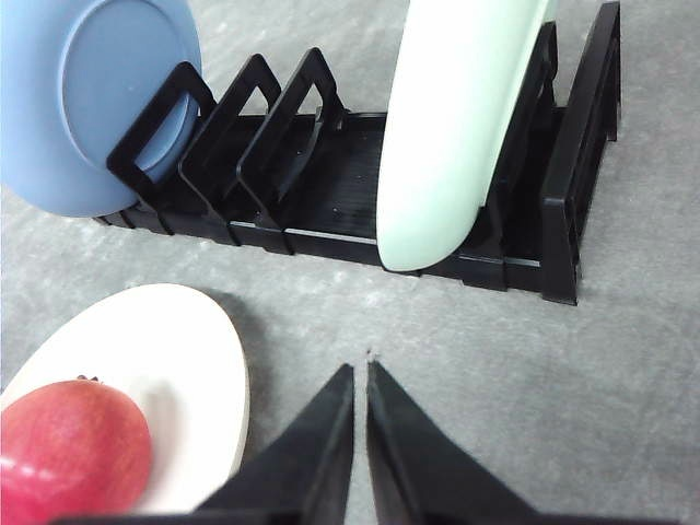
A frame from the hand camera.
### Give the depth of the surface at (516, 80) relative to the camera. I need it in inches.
Roughly 6.1in.

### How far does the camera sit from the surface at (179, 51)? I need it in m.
Roughly 0.373m.

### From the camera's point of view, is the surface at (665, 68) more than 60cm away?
Nope.

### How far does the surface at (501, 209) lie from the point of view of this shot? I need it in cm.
Roughly 21.2cm.

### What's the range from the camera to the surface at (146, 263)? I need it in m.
Roughly 0.387m.

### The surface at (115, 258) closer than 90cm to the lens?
Yep.

